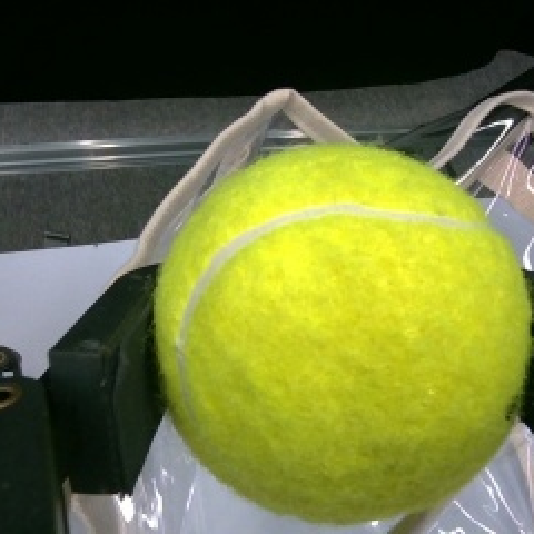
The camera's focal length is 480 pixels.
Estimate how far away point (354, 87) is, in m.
1.36
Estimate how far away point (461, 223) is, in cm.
7.5
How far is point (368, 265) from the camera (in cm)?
6.8
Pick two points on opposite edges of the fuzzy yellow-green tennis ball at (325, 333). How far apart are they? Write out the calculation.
True size ≈ 6.2 cm
Edges: (154, 333), (530, 333)
Size in the image = 530 − 154 = 376 px
